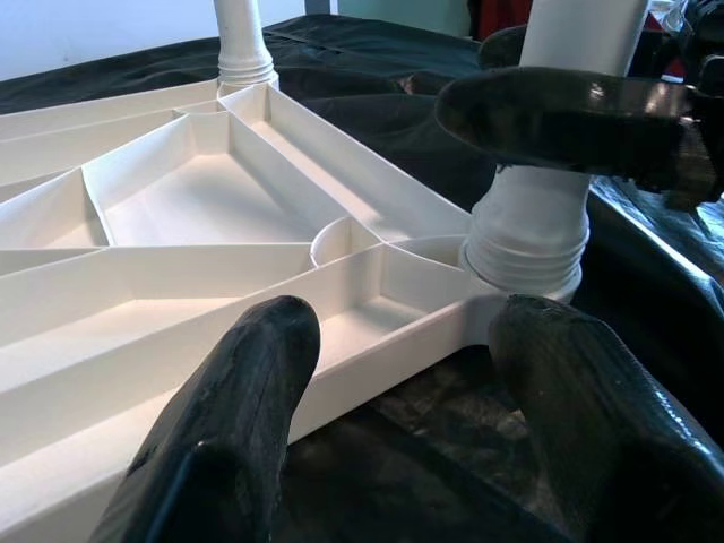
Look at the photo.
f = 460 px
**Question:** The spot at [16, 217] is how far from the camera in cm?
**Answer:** 23.3

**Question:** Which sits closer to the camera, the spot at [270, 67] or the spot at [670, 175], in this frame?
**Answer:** spot at [670, 175]

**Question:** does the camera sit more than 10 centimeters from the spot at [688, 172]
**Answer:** yes

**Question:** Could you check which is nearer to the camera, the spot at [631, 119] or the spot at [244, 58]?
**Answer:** spot at [631, 119]

